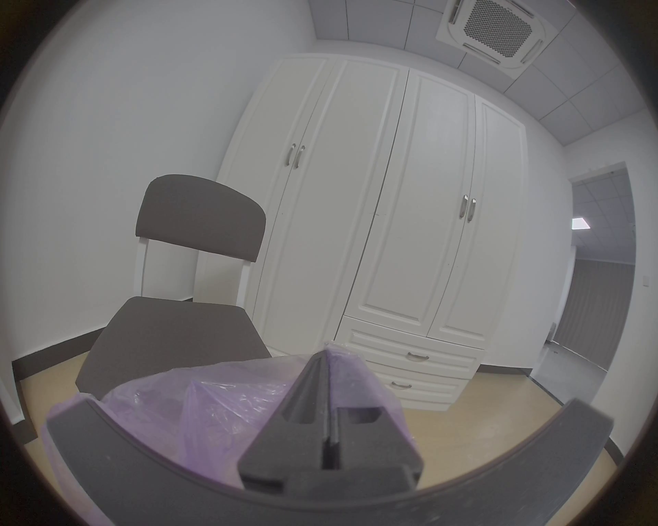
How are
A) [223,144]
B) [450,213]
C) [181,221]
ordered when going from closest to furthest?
[181,221], [450,213], [223,144]

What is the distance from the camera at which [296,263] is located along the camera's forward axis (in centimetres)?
74.7

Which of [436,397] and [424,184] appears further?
[436,397]

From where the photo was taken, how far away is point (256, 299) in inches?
30.87

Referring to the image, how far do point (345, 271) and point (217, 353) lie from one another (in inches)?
21.21

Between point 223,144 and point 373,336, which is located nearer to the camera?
point 373,336

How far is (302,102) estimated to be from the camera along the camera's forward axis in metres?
0.676

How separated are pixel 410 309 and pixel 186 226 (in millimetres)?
857

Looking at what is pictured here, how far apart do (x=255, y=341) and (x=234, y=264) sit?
19.54 inches

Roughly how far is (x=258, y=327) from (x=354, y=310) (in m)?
0.466

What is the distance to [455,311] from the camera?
683mm

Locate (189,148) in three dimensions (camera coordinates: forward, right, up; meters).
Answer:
(0.690, -0.747, 0.616)

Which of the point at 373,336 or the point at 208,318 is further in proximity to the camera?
the point at 373,336

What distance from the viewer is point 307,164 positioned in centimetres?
70.3

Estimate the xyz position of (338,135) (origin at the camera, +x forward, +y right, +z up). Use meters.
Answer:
(0.675, 0.045, 0.564)

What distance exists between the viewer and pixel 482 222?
63.4cm

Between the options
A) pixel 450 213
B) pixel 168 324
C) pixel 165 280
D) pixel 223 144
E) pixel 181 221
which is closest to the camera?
pixel 168 324

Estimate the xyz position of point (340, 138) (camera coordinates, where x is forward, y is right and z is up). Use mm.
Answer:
(676, 52, 549)

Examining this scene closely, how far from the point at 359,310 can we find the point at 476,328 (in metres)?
0.601

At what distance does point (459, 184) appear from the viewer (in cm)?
63.3

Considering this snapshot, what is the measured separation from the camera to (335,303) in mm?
741

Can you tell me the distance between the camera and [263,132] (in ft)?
2.334

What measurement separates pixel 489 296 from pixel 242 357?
1003 mm
